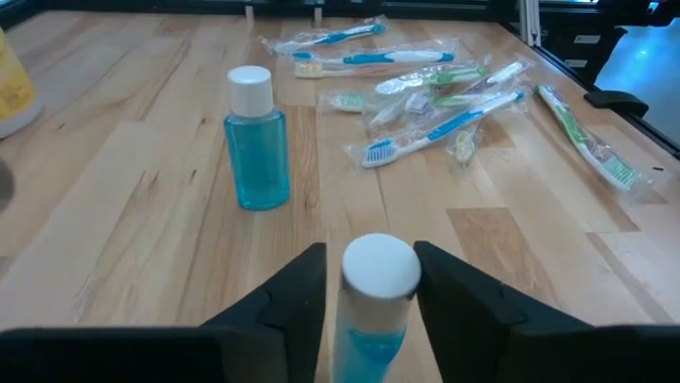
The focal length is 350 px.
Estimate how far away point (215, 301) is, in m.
0.183
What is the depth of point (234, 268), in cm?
19.8
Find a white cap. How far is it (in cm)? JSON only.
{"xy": [249, 78], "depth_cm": 17.8}
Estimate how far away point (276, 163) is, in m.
0.211
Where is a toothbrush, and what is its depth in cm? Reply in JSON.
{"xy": [384, 152], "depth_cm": 27.3}
